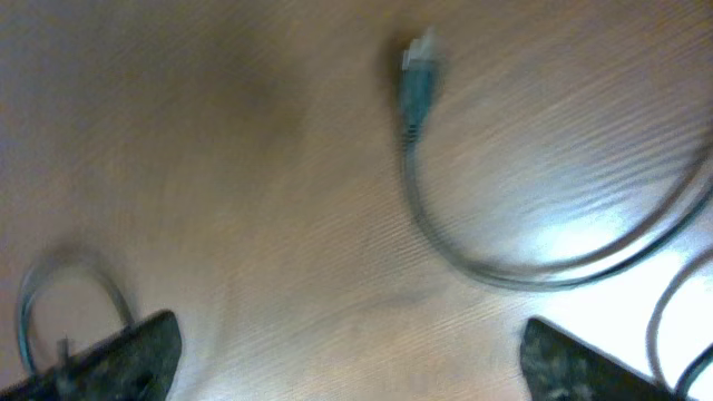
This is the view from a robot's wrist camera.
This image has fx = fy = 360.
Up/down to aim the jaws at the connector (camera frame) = Up.
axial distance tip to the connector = 133 millimetres.
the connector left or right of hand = Right.
